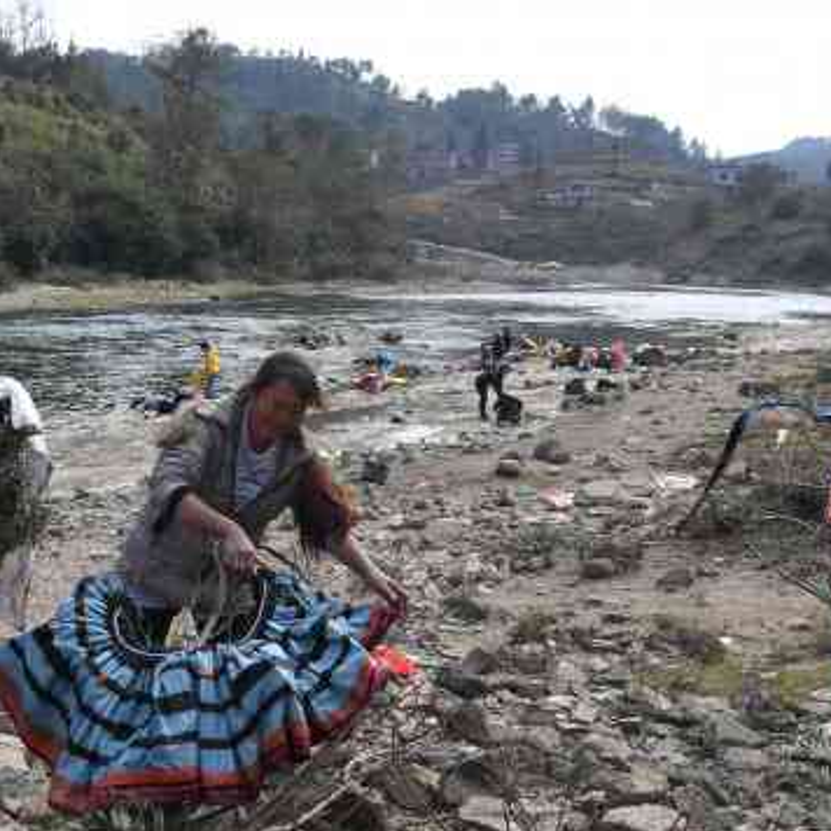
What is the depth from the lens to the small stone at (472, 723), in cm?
466.4
